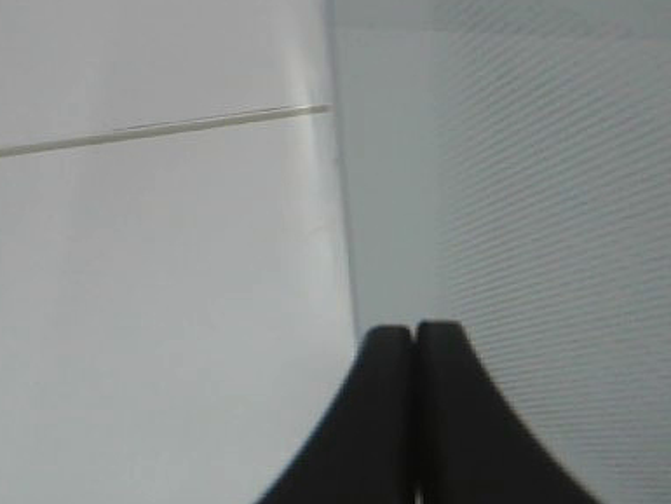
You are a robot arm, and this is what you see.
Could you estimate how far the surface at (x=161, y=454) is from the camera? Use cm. Approximately 39.0 cm.
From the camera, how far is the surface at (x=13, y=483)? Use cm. Approximately 38.9 cm.
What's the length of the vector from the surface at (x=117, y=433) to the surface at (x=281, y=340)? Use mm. Approximately 84 mm.
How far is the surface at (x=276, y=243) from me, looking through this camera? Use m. Approximately 0.494 m.
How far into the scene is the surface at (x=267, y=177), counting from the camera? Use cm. Approximately 54.6 cm.
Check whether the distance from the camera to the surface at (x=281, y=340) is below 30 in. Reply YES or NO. YES.
